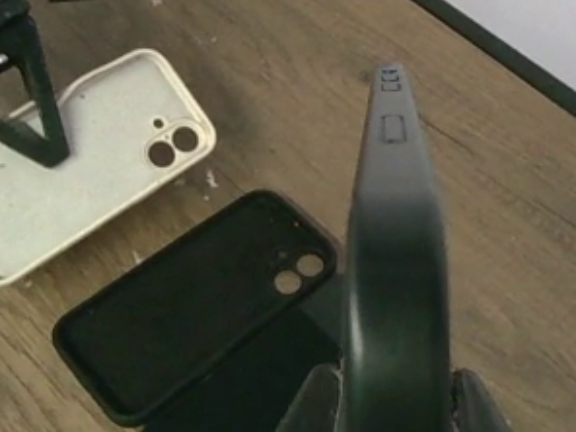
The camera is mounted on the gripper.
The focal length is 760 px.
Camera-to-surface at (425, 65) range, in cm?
56.5

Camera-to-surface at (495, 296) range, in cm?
45.0

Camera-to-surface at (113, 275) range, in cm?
45.9

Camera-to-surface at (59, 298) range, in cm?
45.1

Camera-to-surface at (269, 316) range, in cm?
43.8

